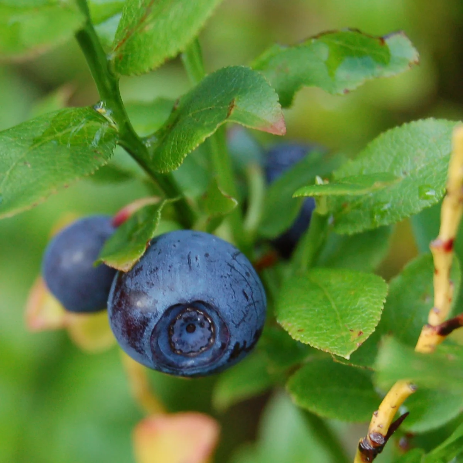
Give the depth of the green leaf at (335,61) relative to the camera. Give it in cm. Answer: around 5.7 cm
